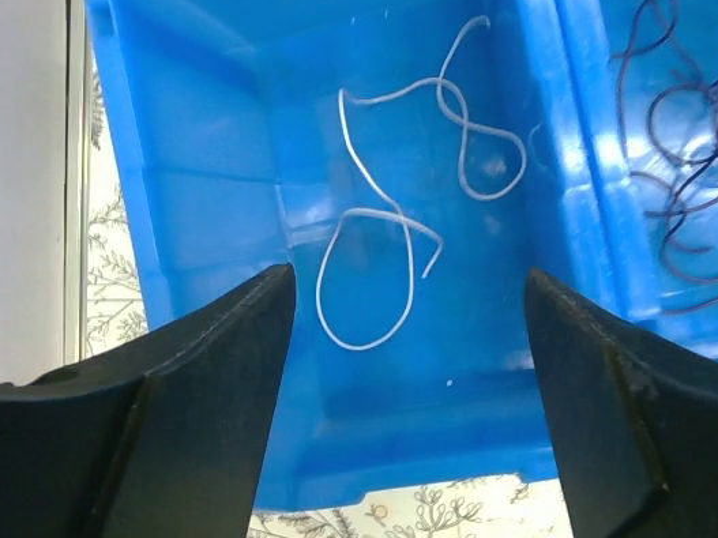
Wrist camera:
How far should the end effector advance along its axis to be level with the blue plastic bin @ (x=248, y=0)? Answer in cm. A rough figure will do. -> roughly 14 centimeters
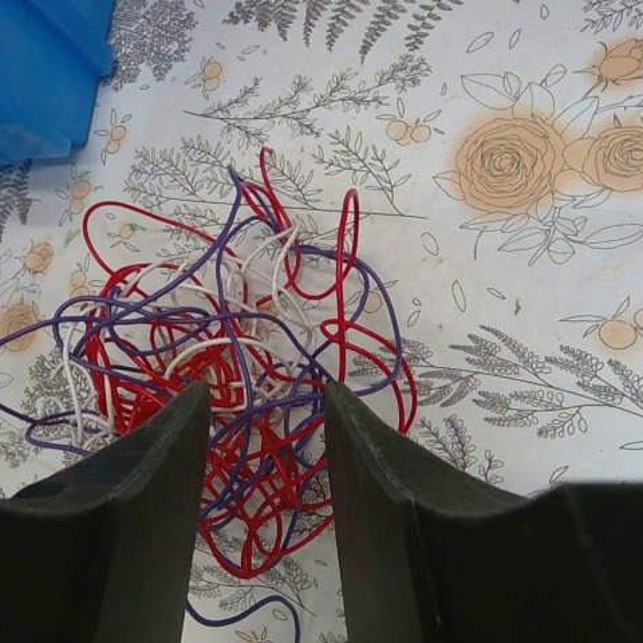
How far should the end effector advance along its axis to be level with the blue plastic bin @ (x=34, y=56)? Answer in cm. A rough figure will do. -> roughly 17 centimeters
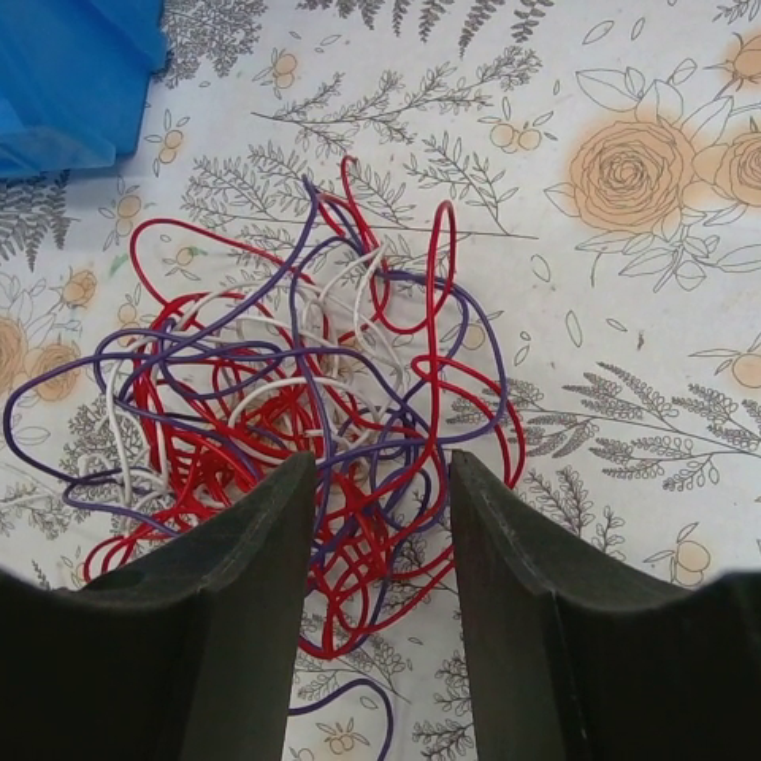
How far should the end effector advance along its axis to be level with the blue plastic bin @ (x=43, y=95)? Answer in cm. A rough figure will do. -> roughly 15 centimeters
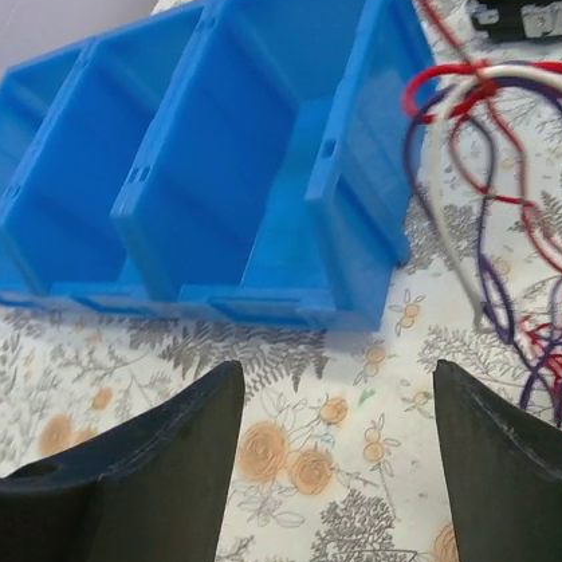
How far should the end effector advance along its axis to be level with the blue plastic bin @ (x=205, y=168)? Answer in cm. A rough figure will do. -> roughly 24 centimeters
